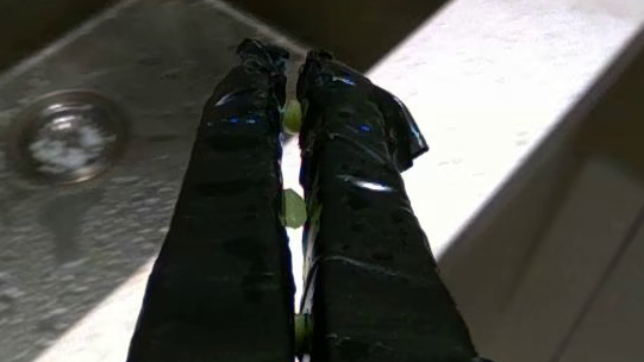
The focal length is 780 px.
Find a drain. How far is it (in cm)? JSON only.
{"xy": [68, 128], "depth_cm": 71.6}
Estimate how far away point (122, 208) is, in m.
0.653
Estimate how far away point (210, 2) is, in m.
0.824
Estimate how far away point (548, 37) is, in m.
0.460
